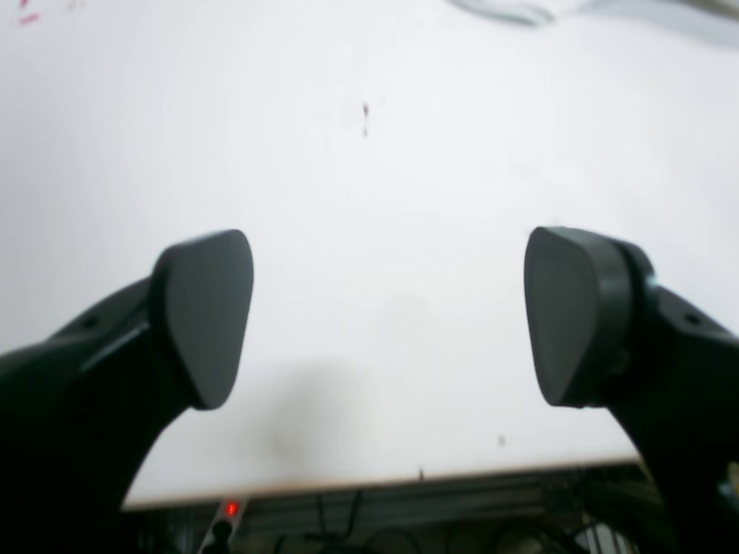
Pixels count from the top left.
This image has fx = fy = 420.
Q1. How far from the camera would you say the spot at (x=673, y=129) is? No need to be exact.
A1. about 0.19 meters

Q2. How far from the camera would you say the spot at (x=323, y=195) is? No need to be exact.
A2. about 0.24 meters

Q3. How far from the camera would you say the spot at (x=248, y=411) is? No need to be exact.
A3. about 0.20 meters

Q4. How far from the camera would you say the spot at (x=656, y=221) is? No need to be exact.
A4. about 0.18 meters

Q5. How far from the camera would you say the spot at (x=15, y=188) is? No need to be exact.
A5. about 0.31 meters

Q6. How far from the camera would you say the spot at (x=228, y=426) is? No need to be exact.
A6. about 0.20 meters

